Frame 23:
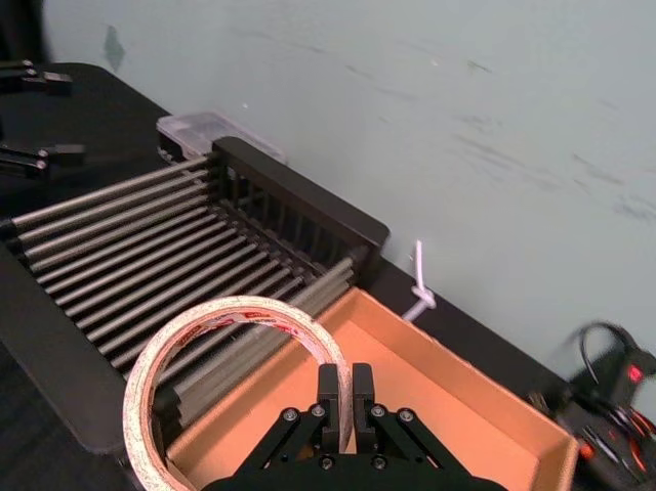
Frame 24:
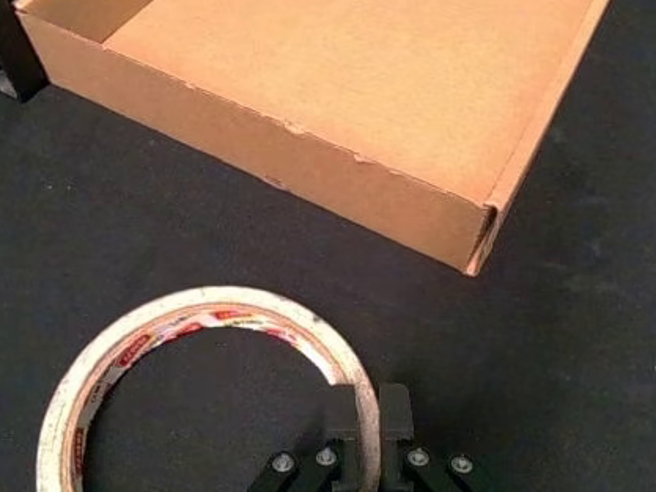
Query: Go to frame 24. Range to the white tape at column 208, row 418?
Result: 18.8 centimetres.
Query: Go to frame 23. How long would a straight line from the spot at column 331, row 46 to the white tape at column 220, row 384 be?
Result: 33.9 centimetres.
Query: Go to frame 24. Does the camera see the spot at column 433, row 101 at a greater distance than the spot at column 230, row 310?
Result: Yes.
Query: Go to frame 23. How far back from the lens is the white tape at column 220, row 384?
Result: 24.6 centimetres.
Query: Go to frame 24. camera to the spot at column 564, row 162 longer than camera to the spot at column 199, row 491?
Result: Yes.
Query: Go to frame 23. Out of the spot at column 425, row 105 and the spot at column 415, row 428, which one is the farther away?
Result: The spot at column 425, row 105.
